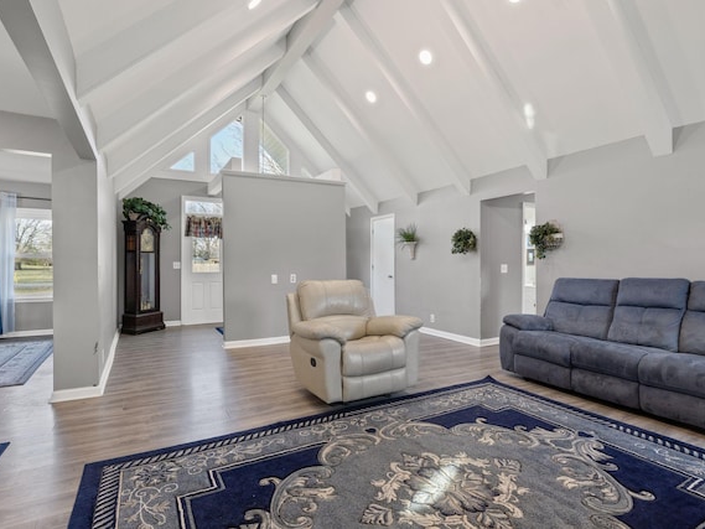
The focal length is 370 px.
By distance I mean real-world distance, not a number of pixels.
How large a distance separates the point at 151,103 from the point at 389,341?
2.98m

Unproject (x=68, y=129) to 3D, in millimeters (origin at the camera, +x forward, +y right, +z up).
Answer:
(2568, -1955, 929)

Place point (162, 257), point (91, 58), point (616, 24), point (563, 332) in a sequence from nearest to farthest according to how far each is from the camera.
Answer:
point (91, 58)
point (616, 24)
point (563, 332)
point (162, 257)

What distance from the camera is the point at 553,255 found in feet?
15.2

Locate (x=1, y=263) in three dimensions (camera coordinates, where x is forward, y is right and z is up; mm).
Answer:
(5600, -5274, 17)

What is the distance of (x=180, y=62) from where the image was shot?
10.1 ft

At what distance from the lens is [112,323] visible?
5.12 m

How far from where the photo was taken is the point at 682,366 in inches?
104

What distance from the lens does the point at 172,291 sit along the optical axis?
23.5 feet

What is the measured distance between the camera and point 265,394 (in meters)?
3.35

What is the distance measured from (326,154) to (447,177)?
2.65 m

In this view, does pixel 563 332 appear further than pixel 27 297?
No

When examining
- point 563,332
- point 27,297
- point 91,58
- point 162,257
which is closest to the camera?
point 91,58

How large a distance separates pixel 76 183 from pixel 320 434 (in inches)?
116

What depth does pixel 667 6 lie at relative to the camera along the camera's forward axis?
2.86 meters

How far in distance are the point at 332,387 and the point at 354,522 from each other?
4.19 ft

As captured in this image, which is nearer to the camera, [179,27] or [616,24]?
[179,27]

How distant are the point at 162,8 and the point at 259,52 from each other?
2.16m

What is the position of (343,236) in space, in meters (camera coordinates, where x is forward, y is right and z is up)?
(5.96, -0.14, 0.45)

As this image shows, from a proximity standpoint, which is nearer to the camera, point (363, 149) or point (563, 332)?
point (563, 332)

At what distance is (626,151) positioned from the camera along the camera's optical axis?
12.8 ft

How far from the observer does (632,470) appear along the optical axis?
2.11m

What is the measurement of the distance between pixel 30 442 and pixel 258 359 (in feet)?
7.51
